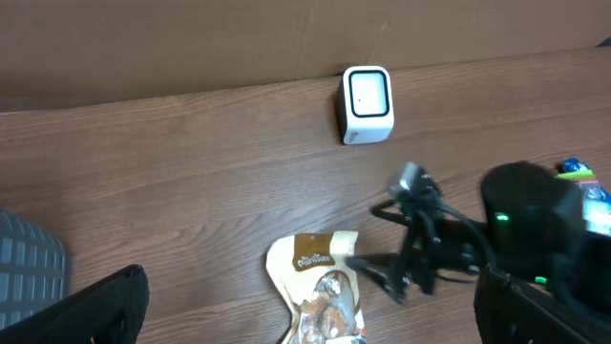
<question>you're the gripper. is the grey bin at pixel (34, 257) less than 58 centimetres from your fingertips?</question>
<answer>Yes</answer>
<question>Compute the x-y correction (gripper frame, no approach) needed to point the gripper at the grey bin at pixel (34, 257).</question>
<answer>Left by 32.1 centimetres, down by 17.5 centimetres</answer>
